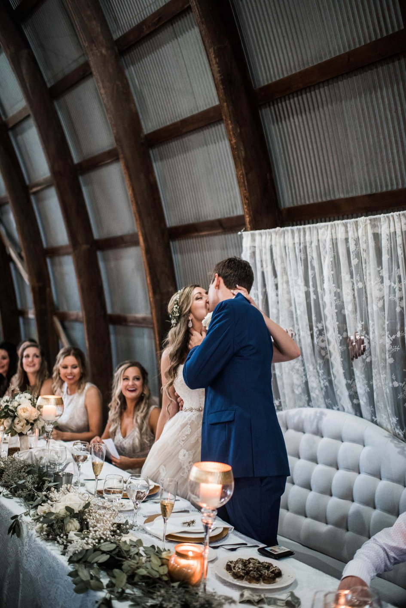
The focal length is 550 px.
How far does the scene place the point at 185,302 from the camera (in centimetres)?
344

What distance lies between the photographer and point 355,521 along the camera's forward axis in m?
2.97

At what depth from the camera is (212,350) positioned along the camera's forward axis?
2455 mm

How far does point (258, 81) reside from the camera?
3945mm

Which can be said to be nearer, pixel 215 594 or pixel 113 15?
pixel 215 594

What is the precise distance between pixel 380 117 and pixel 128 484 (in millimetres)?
2536

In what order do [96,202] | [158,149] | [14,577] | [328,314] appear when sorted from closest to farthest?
[14,577]
[328,314]
[158,149]
[96,202]

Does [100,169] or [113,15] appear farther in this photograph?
[100,169]

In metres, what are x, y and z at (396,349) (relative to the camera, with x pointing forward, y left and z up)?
(3.08, -1.08, -0.26)

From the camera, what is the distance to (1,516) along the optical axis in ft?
7.88

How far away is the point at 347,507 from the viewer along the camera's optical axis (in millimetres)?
3041

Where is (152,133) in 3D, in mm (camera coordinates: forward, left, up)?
(4879, 450, 1513)

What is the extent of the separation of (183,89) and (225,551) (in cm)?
369

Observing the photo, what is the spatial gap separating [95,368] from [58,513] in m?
4.12

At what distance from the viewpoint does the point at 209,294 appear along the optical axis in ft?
9.17

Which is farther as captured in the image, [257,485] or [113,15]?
[113,15]

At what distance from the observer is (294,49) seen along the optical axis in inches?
143

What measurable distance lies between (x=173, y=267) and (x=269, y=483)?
299 centimetres

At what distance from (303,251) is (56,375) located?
2616mm

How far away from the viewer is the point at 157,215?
5.05 meters

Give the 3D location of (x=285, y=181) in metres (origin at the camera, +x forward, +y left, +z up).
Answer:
(4.00, -0.60, 0.89)

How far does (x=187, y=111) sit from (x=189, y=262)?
4.31 ft

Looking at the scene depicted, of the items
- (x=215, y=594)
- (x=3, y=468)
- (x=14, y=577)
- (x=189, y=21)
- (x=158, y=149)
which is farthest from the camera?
(x=158, y=149)
